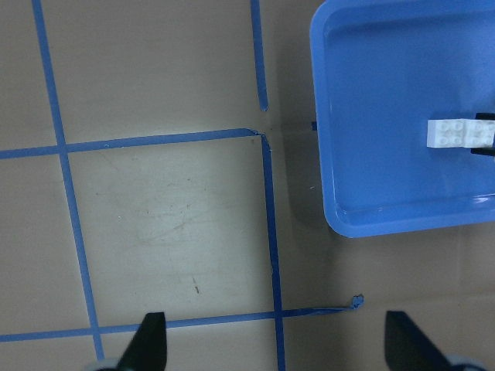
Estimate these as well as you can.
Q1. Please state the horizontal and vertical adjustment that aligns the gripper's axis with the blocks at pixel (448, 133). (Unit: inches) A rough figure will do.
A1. 8in right, then 4in up

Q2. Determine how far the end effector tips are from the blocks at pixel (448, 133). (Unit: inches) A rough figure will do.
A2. approx. 14in

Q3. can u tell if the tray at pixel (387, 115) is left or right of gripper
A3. right

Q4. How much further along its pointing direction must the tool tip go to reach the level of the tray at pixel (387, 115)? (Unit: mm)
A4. approx. 279mm

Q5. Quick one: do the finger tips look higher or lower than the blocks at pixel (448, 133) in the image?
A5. lower

